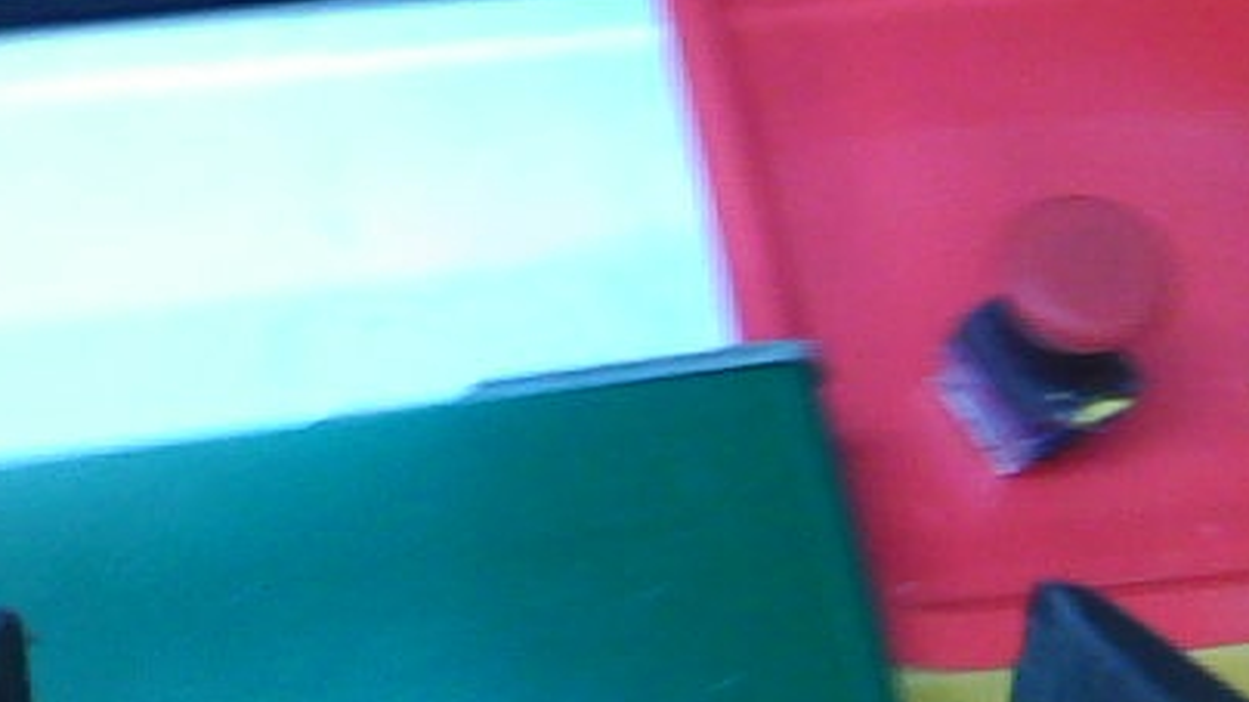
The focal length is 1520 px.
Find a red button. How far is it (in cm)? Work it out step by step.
Location: (1086, 270)
Opposite edges: (1000, 273), (1170, 273)
Size in the image = 1170 - 1000 = 170 px
Real size ~ 3.6 cm
Distance = focal length * real size / size in the image = 1520 * 3.6 / 170 = 32.2 cm
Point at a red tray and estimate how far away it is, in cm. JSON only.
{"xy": [1238, 23], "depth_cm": 45.4}
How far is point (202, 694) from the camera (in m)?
0.305
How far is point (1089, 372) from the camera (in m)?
0.354
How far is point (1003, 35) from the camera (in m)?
0.456
